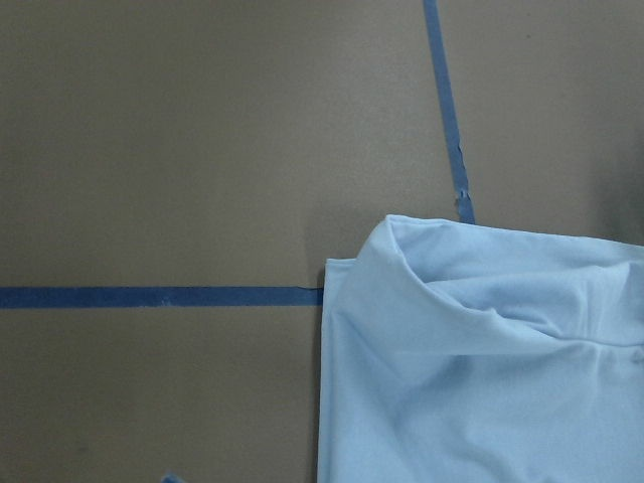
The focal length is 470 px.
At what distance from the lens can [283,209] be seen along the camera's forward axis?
25.2 cm

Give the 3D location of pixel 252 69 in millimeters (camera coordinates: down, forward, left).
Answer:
(-103, 276, 42)

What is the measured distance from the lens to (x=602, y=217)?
0.29 meters

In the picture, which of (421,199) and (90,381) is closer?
(90,381)

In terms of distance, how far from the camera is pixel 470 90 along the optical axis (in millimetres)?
304

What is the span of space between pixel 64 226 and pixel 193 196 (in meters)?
0.06

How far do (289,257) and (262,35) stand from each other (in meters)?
0.14

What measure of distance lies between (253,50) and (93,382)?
201mm

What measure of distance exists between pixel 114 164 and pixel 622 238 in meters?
0.30

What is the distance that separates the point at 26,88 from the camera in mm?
247

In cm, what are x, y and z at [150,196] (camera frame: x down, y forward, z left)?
(-2.5, 24.1, 8.9)

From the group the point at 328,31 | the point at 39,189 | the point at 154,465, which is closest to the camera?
the point at 154,465

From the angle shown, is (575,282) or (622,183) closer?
(575,282)

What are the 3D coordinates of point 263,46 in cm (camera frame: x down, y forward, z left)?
(-11.9, 28.3, 3.6)

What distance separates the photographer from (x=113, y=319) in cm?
22.0

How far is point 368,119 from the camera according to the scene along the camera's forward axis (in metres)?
0.28

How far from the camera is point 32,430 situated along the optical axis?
0.656 feet

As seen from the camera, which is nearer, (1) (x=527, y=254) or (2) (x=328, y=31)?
(1) (x=527, y=254)

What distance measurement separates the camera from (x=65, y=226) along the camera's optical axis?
0.750 feet

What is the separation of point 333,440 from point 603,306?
17.5 cm

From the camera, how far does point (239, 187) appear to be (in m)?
0.25

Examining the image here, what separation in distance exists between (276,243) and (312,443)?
0.10 meters

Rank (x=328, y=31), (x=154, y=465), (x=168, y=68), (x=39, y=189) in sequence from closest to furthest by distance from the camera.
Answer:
(x=154, y=465) < (x=39, y=189) < (x=168, y=68) < (x=328, y=31)
